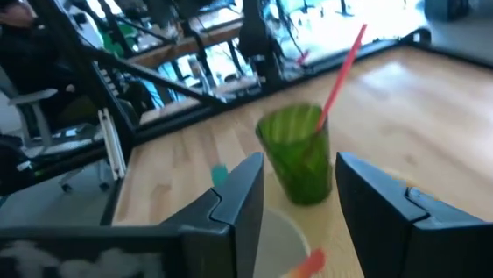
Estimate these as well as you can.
Projected onto the approach axis, the distance from the fingertips to the thin orange utensil seen at (312,265) comes to 88mm.
To center the red straw seen at (351,55) on the tool axis, the gripper moves 48mm to the right and 22mm up.
The cup lies ahead of the gripper tips, along the gripper axis, by 183mm.
The horizontal and vertical correction to target the thin orange utensil seen at (312,265) is 18mm to the right and 147mm down.
To be level with the red straw seen at (351,55), the gripper must still advance 139mm.
